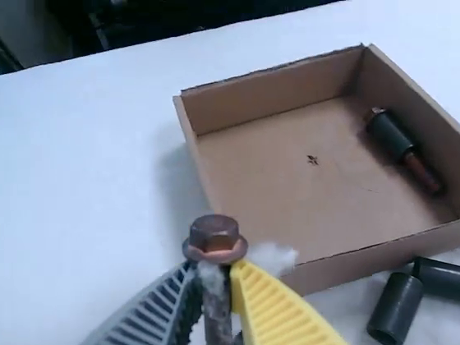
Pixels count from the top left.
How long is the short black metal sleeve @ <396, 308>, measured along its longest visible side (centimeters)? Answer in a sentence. It's 3.8 centimetres long.
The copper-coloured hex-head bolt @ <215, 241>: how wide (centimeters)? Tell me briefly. About 1.9 centimetres across.
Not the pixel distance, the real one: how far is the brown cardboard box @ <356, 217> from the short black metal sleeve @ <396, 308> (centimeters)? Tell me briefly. ~6.8 centimetres
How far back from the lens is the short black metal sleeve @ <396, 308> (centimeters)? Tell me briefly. Depth: 18.7 centimetres.
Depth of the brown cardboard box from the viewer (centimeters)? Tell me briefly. Estimated at 24.0 centimetres.
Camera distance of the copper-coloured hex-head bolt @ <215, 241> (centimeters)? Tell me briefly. Around 11.7 centimetres.
